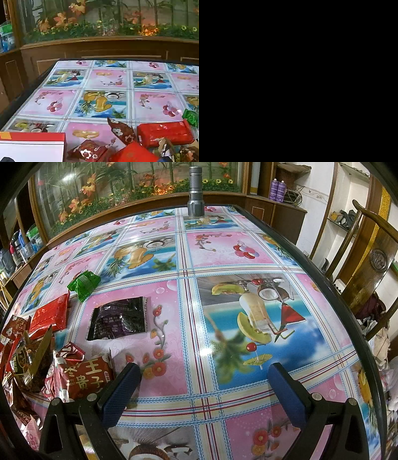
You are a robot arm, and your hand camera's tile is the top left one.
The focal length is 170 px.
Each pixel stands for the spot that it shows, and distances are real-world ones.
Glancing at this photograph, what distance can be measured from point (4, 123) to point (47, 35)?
1.131 meters

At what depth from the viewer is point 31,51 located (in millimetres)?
1352

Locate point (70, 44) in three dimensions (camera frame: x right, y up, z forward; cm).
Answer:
(-23.1, 29.8, 131.2)

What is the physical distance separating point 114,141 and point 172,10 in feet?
4.415

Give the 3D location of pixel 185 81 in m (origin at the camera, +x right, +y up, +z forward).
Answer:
(0.290, 0.009, 0.513)

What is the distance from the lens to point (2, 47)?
1.287 meters

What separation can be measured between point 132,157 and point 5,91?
4.794 ft

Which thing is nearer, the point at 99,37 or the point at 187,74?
the point at 187,74

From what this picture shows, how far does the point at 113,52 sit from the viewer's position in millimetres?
1327

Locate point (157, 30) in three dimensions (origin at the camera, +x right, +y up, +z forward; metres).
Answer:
(0.486, 0.436, 1.309)

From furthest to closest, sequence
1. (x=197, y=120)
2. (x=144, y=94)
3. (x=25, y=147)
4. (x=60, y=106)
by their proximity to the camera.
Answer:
(x=144, y=94), (x=60, y=106), (x=197, y=120), (x=25, y=147)

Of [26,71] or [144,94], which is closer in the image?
[144,94]

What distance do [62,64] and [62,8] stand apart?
2.699 ft

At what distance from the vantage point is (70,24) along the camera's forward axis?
4.284ft

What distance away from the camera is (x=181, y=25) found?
1275 mm

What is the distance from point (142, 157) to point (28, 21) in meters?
1.449

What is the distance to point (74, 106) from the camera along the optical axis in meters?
0.402

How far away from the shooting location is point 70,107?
15.73 inches

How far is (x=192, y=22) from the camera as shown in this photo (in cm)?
125.2

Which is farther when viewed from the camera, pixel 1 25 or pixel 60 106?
pixel 1 25

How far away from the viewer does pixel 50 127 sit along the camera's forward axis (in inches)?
13.18

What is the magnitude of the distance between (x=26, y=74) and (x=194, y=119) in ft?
4.736

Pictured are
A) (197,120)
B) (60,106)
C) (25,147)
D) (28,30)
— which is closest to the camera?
(25,147)
